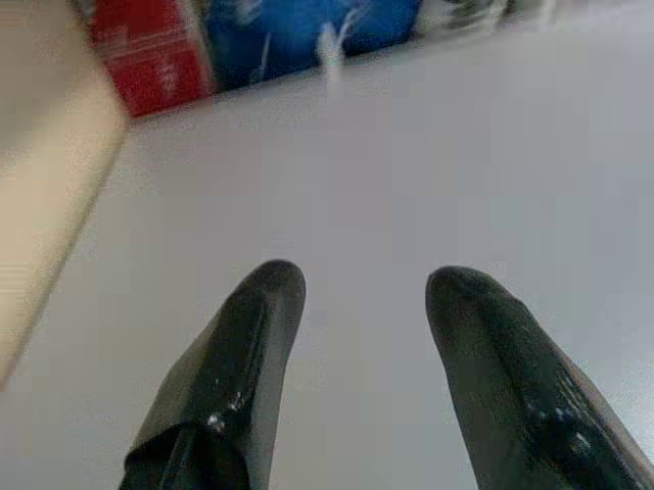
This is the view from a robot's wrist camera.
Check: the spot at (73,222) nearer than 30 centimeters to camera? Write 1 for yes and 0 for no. 0
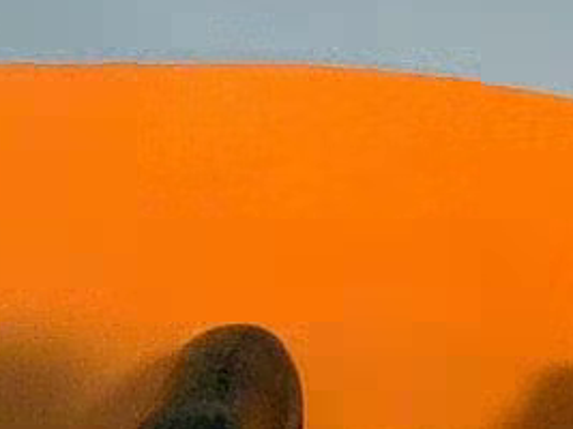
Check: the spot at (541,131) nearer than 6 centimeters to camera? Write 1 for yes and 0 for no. 0
